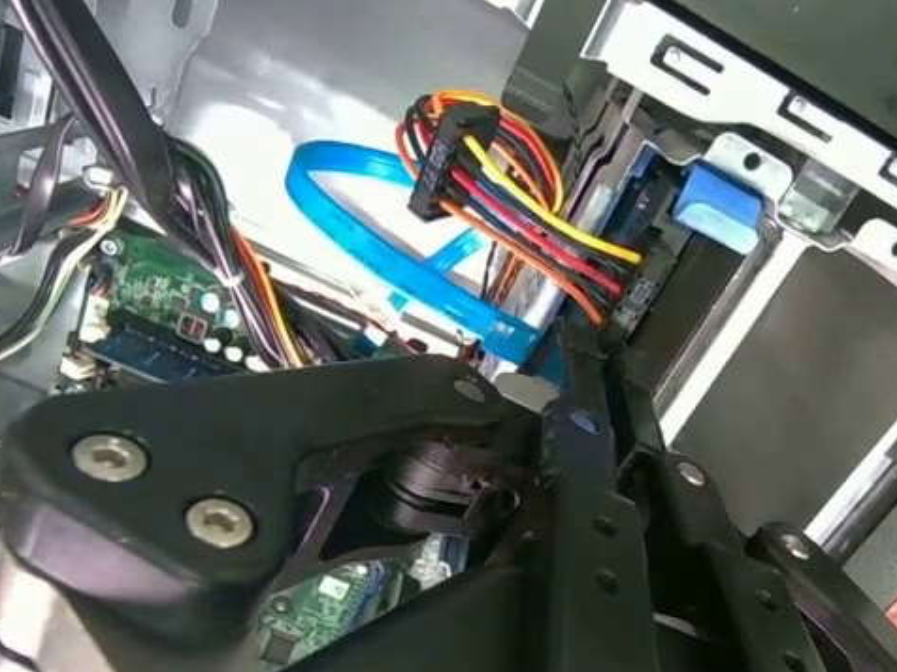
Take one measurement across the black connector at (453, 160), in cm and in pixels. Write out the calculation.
Real size ~ 2.6 cm
Endpoints: (429, 221), (476, 107)
Size in pixels = sqrt((476 - 429)**2 + (221 - 107)**2) = 123 px
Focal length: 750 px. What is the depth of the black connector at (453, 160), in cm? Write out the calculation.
Depth = focal length * real size / size in pixels = 750 * 2.6 / 123 = 15.9 cm
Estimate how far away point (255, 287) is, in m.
0.24
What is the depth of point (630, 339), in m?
0.16
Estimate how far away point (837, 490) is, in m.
0.17
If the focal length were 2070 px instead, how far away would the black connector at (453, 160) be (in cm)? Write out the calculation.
Depth = focal length * real size / size in pixels = 2070 * 2.6 / 123 = 43.8 cm
